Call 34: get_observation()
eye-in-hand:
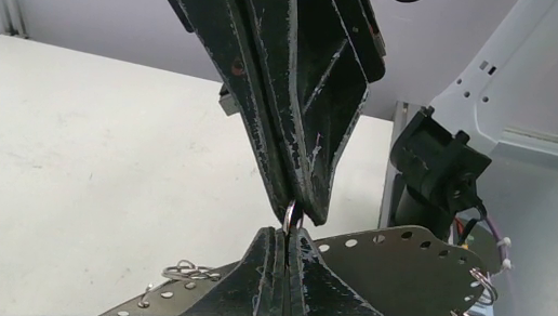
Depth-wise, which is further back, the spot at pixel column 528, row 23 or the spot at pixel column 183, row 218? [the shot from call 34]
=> The spot at pixel column 183, row 218
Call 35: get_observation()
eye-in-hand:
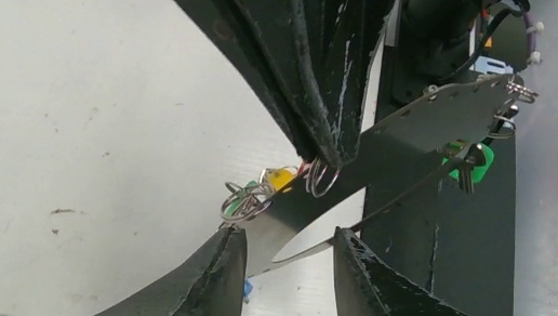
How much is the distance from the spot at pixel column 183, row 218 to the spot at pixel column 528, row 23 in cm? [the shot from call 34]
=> 38.7 cm
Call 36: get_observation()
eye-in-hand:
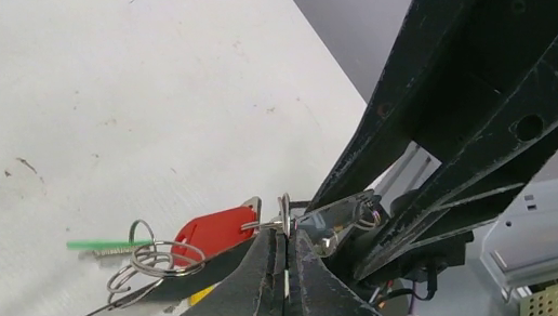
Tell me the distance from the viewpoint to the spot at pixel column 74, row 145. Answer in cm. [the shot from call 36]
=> 39.8 cm
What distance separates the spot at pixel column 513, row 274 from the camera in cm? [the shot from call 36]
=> 76.0 cm
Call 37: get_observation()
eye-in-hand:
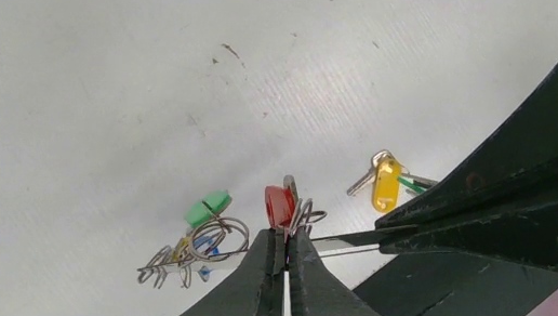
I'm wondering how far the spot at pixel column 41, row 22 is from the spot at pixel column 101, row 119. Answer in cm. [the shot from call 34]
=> 35.3 cm
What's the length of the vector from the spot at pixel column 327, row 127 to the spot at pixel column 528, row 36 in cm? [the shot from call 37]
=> 20.6 cm
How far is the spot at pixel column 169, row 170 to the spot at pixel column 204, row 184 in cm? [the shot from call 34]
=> 5.1 cm
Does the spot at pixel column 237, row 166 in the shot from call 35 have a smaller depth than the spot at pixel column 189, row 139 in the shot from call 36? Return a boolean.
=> True
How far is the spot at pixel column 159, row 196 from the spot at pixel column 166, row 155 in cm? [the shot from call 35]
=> 3.5 cm
